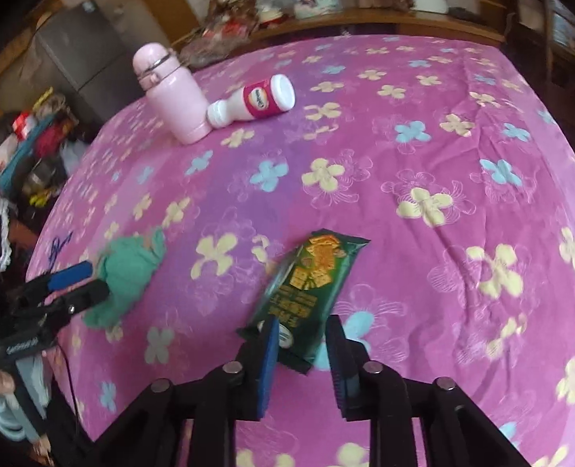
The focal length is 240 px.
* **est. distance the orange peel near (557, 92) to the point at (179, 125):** No orange peel in view.
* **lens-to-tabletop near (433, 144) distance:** 18.5 cm.
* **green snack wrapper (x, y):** (314, 287)
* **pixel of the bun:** Not in the image.
